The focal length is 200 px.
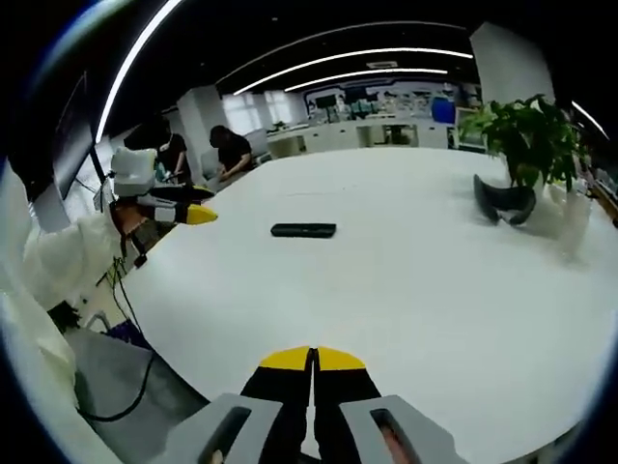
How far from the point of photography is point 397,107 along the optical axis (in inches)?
89.54

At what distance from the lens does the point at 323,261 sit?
358mm

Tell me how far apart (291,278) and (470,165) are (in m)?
0.81

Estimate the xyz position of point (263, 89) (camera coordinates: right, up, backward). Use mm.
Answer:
(-1201, 4108, -3920)

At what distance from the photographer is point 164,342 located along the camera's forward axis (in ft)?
0.91

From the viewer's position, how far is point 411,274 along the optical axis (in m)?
0.29

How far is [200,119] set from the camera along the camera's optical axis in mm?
2747

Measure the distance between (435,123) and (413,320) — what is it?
2.57 metres

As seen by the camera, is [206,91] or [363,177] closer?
[363,177]

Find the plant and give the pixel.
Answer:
(529,135)

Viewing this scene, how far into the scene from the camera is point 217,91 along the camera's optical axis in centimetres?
283.2

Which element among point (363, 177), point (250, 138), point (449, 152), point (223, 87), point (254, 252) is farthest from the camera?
point (223, 87)

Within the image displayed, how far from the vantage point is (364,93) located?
3.68 metres

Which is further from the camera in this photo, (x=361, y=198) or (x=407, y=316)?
(x=361, y=198)

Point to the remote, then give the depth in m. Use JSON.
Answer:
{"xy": [303, 230], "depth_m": 0.432}

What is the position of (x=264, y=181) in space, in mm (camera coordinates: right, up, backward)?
(-207, 310, -868)

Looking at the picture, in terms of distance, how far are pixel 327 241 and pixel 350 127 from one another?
2.37 meters

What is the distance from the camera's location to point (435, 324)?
0.21m

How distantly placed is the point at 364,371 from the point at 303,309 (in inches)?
8.54
